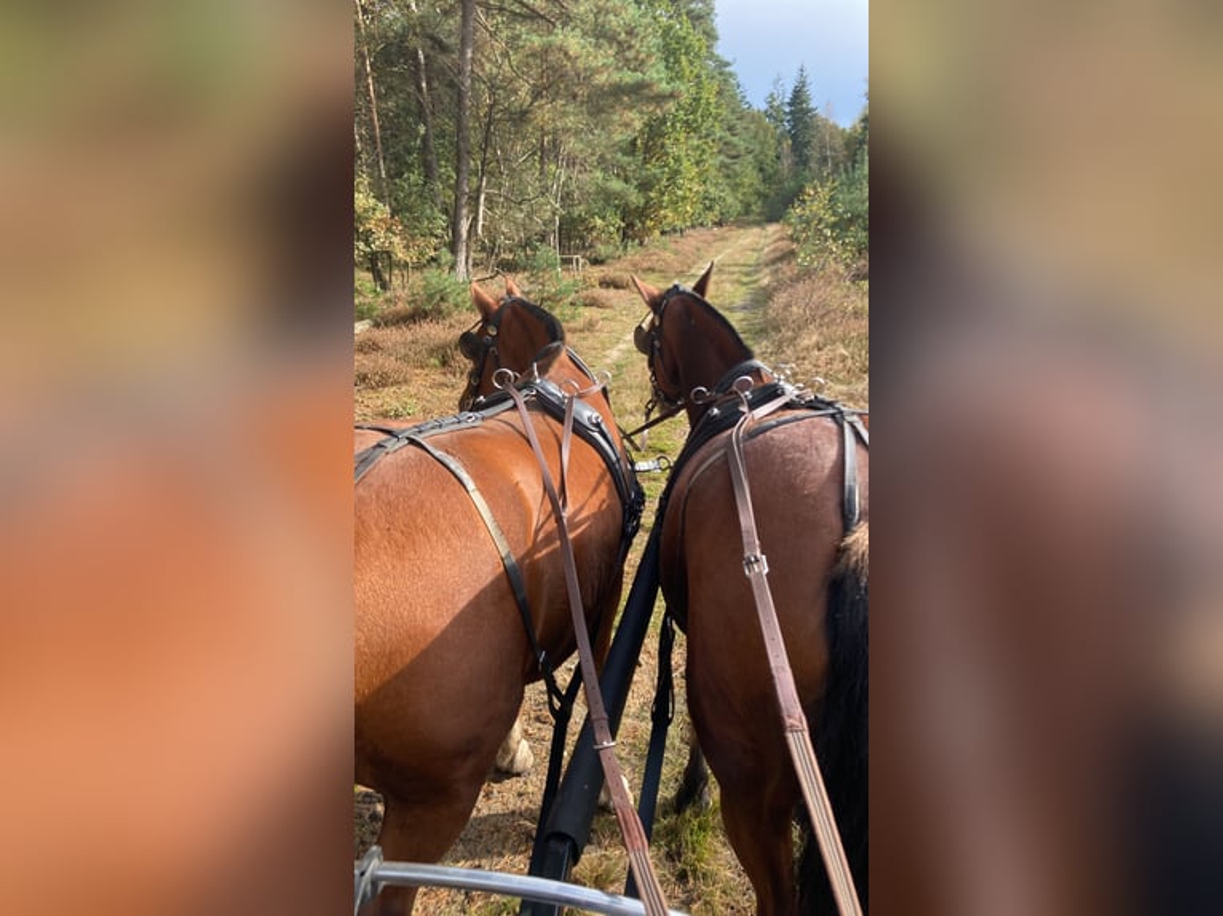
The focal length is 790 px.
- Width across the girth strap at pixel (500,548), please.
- Roughly 0.03 m
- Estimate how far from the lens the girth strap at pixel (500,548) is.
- Roughly 1.67 m
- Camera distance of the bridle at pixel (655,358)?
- Roughly 3.01 m
